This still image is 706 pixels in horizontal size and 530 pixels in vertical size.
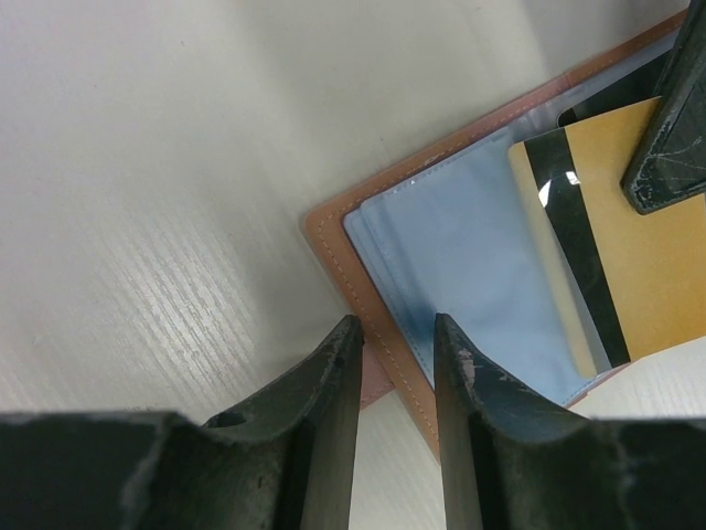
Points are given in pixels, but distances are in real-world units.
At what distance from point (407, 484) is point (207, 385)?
74 mm

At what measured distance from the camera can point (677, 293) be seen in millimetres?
148

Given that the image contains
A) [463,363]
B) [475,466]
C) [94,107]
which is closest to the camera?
[475,466]

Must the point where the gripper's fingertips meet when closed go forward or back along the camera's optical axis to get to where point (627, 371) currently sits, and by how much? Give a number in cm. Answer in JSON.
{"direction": "forward", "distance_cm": 2.0}

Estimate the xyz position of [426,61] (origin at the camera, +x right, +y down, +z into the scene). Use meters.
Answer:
(0.024, -0.065, 0.150)

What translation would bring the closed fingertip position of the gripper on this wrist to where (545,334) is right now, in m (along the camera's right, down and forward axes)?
(0.051, 0.004, 0.007)

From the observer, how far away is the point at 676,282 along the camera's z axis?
14.7 cm

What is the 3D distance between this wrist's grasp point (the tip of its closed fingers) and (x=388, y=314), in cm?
0.5

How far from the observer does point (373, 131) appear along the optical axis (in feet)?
0.492

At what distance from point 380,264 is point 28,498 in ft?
0.386

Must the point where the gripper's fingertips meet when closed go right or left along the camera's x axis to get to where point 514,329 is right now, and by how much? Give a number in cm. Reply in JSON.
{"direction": "right", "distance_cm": 4.0}

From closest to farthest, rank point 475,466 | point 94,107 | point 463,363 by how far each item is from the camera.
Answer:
1. point 475,466
2. point 463,363
3. point 94,107

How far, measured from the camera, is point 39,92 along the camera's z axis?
139mm

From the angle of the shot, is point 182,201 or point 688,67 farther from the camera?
point 182,201

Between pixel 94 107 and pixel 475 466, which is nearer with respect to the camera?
pixel 475 466

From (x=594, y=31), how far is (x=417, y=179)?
3.34 inches

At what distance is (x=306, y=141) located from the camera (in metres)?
0.148

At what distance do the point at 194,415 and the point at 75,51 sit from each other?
0.109 metres

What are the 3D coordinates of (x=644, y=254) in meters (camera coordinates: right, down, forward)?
(0.096, -0.003, 0.147)

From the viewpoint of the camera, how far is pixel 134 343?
14.7 centimetres

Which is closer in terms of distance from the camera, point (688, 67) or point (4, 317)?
point (688, 67)

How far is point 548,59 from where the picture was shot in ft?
0.508

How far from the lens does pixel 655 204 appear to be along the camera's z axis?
0.454ft

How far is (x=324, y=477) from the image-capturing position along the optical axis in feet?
0.244

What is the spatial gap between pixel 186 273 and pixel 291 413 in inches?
3.24

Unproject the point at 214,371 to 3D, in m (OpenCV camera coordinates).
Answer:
(-0.042, 0.033, 0.151)

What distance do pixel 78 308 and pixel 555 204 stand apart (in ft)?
0.482
